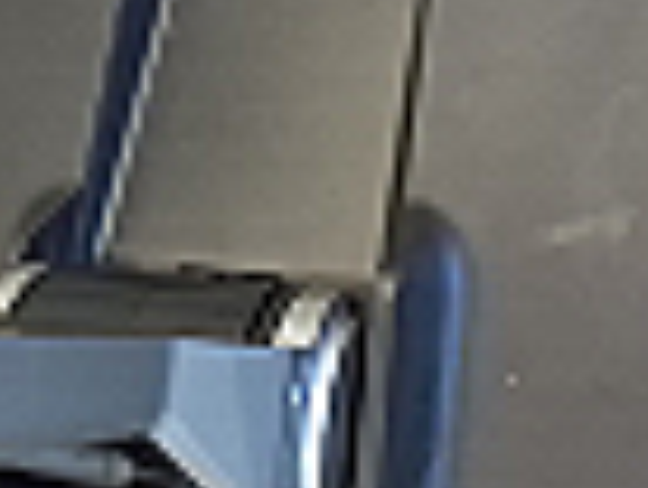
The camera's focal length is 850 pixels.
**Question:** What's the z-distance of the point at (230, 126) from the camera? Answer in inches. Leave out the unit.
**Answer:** 20.2

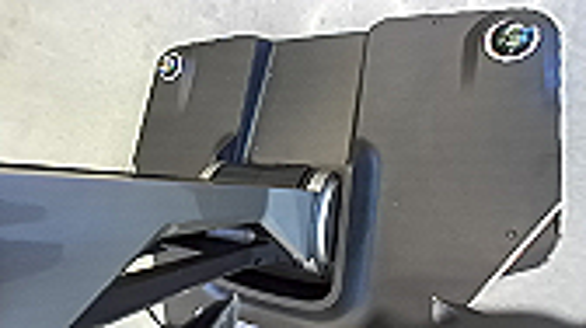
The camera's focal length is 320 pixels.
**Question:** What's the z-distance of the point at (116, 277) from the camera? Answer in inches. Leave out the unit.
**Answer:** 6.4

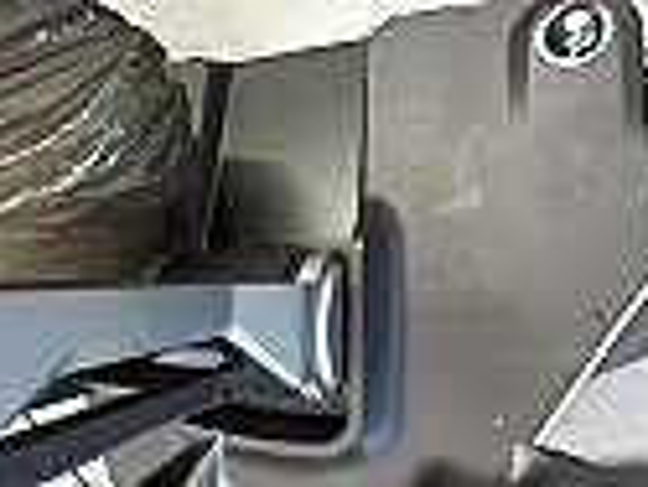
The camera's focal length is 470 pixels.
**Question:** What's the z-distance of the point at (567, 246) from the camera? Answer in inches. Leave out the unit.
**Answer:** 14.6

